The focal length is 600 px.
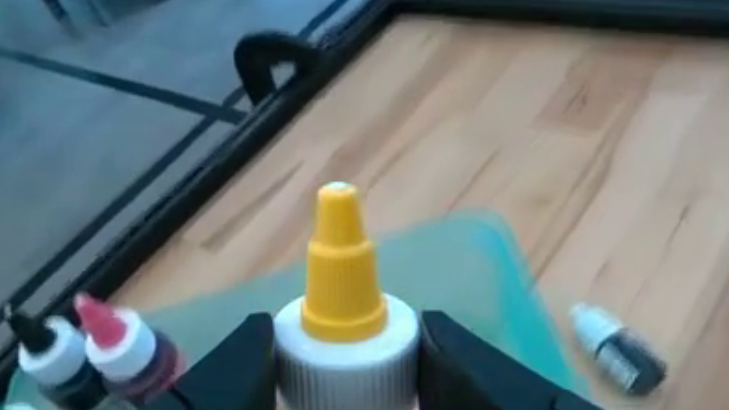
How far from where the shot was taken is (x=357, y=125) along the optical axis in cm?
47.2

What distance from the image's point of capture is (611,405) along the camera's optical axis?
0.902 feet

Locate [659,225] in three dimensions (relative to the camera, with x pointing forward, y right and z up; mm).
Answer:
(338, 155, -11)

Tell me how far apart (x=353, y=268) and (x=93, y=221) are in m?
2.037

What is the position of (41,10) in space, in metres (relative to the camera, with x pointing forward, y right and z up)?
(3.599, -2.013, 1.219)

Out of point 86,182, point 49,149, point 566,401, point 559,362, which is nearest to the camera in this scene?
point 566,401

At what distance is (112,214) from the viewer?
6.281 ft

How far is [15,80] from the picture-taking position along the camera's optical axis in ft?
9.704

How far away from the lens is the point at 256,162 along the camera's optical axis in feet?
1.551

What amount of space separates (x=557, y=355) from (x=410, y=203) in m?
0.181

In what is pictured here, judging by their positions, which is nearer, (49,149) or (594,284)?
(594,284)

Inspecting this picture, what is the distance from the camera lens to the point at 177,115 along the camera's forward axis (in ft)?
7.386

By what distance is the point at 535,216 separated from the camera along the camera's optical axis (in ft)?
1.193

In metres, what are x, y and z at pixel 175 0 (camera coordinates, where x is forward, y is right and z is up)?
(3.081, -0.985, 1.057)

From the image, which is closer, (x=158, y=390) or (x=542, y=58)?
(x=158, y=390)

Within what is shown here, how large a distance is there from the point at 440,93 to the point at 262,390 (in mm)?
414

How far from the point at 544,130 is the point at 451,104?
7.5 centimetres

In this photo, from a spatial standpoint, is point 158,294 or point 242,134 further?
point 242,134

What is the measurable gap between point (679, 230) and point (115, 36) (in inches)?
123.04

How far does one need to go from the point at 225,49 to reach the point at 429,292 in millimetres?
2411

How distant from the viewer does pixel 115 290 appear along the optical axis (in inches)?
16.18

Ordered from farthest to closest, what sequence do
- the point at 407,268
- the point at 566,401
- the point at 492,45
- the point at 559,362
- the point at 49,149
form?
the point at 49,149, the point at 492,45, the point at 407,268, the point at 559,362, the point at 566,401

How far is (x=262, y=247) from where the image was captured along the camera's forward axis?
15.90 inches
